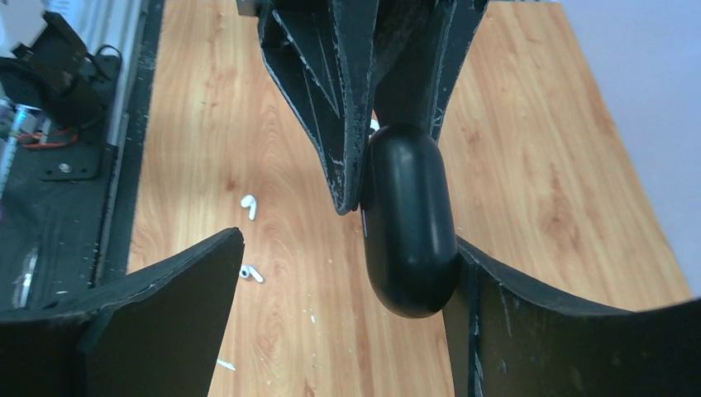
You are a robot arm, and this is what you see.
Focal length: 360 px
How far apart are point x=18, y=157 and point x=596, y=341 in real space, point to point? Say it as you would aloud. -> Sixty-one centimetres
What distance separates point x=596, y=341 from the camera? Say it as you would aloud. -> Five centimetres
Tell me the distance from the camera to point x=18, y=157. Say it as you would aloud. -> Forty-five centimetres
Could you figure out which of point x=534, y=71 and point x=185, y=267 is farther away? -> Point x=534, y=71
